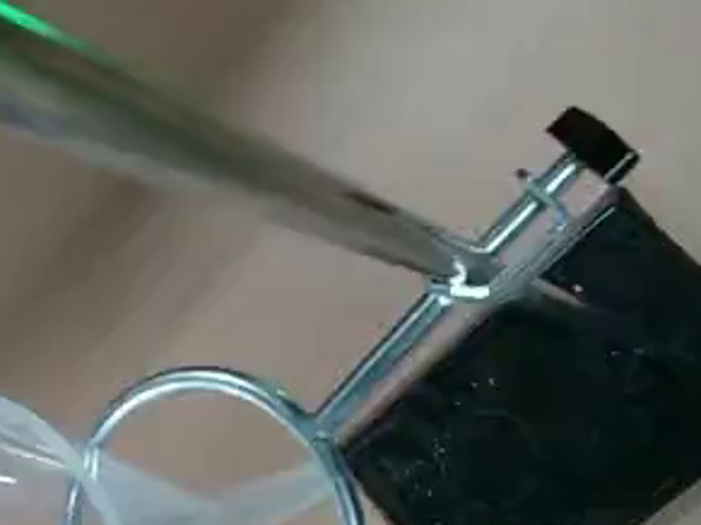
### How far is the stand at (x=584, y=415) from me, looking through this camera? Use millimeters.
479 millimeters

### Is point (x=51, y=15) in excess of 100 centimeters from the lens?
no

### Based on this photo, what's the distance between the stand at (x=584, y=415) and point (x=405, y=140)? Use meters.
0.182 meters

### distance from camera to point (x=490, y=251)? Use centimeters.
18.7 centimeters

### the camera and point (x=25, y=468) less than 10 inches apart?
yes

